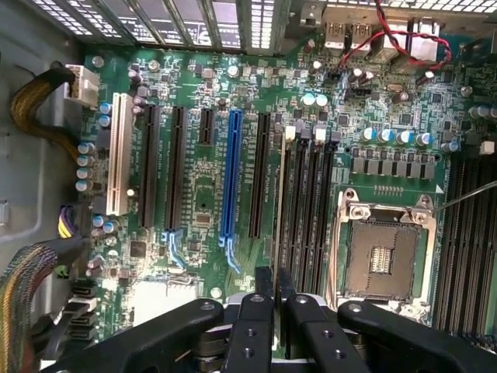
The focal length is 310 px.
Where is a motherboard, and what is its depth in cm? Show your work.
Pixel: (228, 165)
Endpoints: (80, 193), (449, 176)
Apparent size = √((449 − 80)² + (193 − 176)²) = 369 px
True size ≈ 27.3 cm
Distance = focal length × true size ÷ apparent size = 310 × 27.3 ÷ 369 = 22.9 cm
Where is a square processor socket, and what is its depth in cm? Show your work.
Pixel: (380, 268)
Endpoints: (377, 299), (385, 223)
Apparent size = √((385 − 377)² + (299 − 223)²) = 76 px
True size ≈ 5.7 cm
Distance = focal length × true size ÷ apparent size = 310 × 5.7 ÷ 76 = 23.2 cm
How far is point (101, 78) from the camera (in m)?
0.221
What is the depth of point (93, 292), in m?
0.225
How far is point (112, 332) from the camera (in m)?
0.231
